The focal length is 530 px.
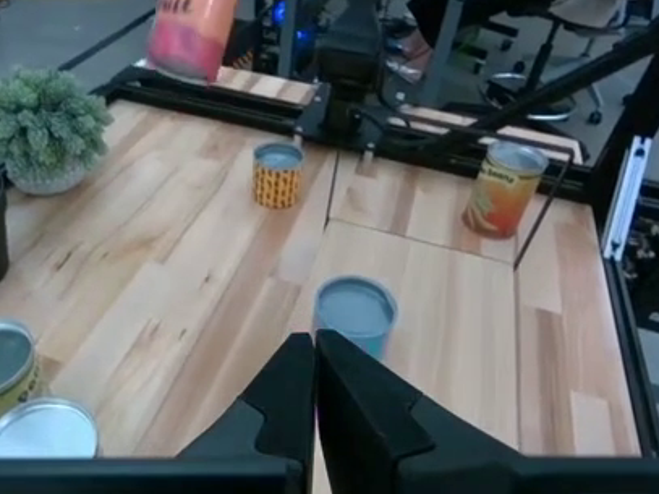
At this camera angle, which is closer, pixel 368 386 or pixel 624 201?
pixel 368 386

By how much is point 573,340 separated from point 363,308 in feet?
0.87

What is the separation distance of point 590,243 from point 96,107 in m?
0.62

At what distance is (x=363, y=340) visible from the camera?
15.51 inches

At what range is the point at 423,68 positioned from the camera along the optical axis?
2.30 m

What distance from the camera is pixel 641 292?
0.81 metres

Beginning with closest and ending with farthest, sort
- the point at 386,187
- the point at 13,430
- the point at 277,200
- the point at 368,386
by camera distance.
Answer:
1. the point at 368,386
2. the point at 13,430
3. the point at 277,200
4. the point at 386,187

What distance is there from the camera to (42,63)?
9.348ft

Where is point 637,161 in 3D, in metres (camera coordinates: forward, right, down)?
(0.688, 0.370, -0.104)

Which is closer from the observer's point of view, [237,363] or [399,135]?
[237,363]

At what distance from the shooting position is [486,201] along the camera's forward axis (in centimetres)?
65.3

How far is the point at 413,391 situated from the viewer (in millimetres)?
76

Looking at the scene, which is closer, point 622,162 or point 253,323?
point 253,323

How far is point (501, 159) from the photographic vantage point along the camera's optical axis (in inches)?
24.60

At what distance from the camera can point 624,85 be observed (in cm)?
309.5

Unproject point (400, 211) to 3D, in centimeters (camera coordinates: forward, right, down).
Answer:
(69.4, 8.9, -4.5)

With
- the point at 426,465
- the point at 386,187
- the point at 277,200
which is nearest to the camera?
the point at 426,465

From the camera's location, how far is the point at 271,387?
7.6cm

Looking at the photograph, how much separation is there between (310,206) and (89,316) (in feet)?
0.99

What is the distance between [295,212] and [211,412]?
0.30 meters

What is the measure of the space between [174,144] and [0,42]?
3072 millimetres

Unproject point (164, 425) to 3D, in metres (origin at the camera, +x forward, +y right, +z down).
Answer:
(0.418, -0.137, 0.148)

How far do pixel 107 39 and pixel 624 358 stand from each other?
3.42 metres
